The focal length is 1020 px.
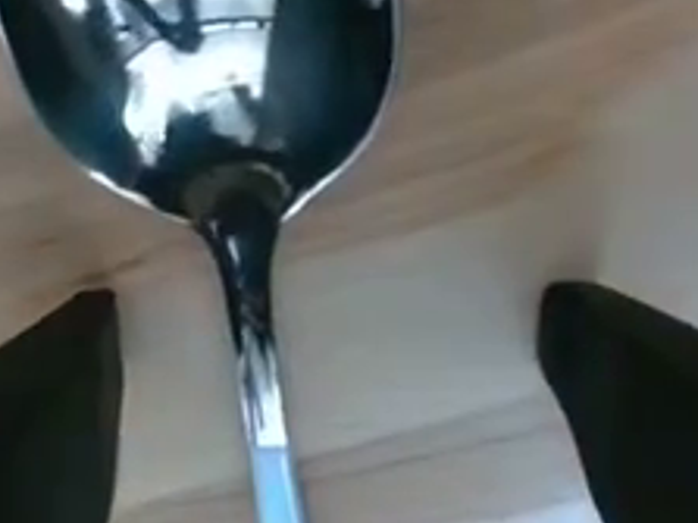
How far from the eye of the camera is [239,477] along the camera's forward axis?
0.116 metres

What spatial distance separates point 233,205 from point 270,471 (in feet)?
0.111

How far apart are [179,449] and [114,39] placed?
0.159ft

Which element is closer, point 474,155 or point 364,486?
point 474,155

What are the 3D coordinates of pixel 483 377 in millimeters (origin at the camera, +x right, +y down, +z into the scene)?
(14, 12, 110)

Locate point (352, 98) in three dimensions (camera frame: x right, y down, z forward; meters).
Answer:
(0.000, -0.015, 0.091)

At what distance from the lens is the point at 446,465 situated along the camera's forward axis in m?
0.116

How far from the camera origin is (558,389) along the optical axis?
0.111m

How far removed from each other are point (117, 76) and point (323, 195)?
23 mm

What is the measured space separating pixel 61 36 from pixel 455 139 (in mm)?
38

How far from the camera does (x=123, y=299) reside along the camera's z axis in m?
0.105

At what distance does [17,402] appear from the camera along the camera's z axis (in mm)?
77

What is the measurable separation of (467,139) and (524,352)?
2.5 centimetres

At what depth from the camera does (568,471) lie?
0.381ft

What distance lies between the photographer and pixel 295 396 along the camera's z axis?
11.1 cm

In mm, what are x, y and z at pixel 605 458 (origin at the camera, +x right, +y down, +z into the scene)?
(24, 18, 100)

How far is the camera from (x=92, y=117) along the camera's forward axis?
0.091 metres

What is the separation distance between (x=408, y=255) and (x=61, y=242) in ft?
0.115

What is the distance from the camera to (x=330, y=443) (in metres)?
0.114
